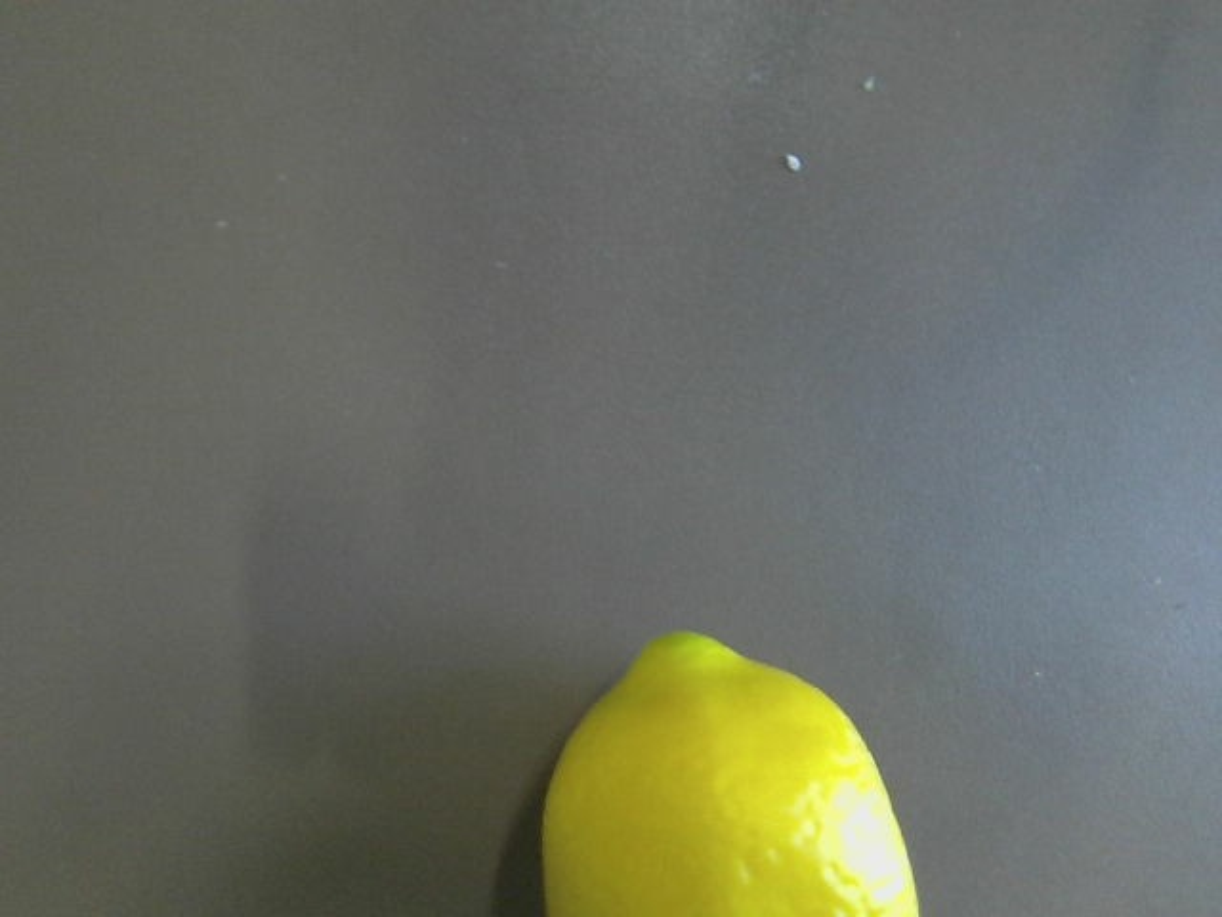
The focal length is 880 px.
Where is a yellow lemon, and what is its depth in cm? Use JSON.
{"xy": [715, 791], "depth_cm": 13.0}
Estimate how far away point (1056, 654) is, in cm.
19.2
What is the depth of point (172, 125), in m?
0.176
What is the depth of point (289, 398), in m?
0.178
